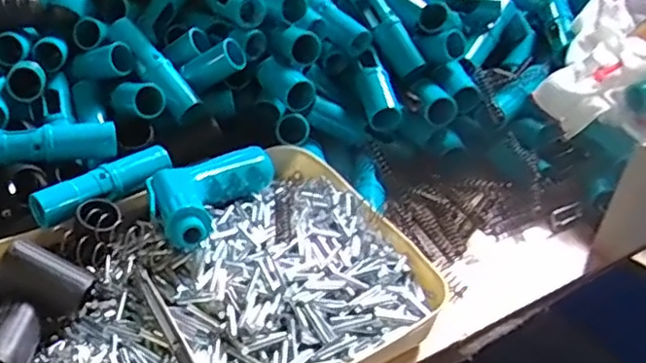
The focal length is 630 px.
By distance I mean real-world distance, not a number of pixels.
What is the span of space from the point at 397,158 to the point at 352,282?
23.2cm

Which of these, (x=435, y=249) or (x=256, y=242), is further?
(x=435, y=249)

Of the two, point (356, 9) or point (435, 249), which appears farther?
point (356, 9)

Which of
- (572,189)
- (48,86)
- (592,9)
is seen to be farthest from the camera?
(592,9)

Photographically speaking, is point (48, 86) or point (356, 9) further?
point (356, 9)

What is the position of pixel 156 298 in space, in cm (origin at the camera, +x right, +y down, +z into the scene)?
(-11.4, 7.9, 41.3)

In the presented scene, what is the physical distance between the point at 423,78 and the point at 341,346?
0.348 metres

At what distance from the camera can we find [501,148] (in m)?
0.666

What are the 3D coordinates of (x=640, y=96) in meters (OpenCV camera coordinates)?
(0.274, -0.073, 0.620)

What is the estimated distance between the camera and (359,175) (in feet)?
2.025

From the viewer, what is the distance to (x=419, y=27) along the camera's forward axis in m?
0.682

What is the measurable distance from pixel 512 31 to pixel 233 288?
1.674ft

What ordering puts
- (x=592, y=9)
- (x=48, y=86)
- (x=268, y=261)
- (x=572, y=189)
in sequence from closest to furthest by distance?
(x=268, y=261) → (x=48, y=86) → (x=572, y=189) → (x=592, y=9)

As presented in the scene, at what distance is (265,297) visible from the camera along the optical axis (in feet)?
1.387

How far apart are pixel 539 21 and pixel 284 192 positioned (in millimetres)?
439

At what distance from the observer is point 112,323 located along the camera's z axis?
1.353 feet

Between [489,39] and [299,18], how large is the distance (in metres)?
0.228

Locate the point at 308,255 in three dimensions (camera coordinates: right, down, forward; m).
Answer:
(-0.012, 0.054, 0.462)

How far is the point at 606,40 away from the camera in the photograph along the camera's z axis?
0.693m

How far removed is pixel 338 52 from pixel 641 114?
0.911 feet

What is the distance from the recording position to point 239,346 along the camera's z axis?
39.6 centimetres

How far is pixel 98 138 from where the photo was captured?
0.501 m

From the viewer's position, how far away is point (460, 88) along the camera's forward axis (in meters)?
0.648
